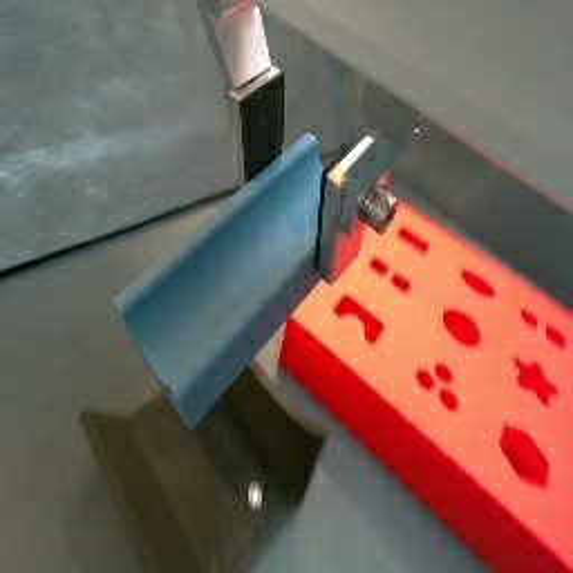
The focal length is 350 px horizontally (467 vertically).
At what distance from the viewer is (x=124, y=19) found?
1.338 ft

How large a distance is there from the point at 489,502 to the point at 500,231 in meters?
0.353

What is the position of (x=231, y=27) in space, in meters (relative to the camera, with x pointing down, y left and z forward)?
(-0.065, 0.016, 0.117)

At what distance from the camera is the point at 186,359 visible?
10.8 cm

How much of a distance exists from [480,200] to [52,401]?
548 mm

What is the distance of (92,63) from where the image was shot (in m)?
0.382

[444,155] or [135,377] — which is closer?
[135,377]

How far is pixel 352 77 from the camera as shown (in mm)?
606

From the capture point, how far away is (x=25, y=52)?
34.6cm

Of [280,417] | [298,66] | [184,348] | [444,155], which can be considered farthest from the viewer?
[298,66]

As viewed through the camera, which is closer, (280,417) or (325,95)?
(280,417)

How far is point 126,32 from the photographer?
40.8cm

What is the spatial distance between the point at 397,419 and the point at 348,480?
54 millimetres

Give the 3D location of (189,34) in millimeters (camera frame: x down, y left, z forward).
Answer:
(-249, 120, 457)

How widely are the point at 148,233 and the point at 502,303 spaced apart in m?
0.385

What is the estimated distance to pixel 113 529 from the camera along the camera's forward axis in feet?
0.734

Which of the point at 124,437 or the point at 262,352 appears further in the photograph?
the point at 262,352

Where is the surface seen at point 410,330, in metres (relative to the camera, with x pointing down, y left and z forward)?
(0.029, -0.115, 0.308)

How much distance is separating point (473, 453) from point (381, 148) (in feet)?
0.698

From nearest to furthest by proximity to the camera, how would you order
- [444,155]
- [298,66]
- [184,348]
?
[184,348]
[444,155]
[298,66]

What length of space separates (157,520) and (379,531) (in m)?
0.155

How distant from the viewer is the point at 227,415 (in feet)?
0.909

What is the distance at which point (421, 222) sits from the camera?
0.421 metres
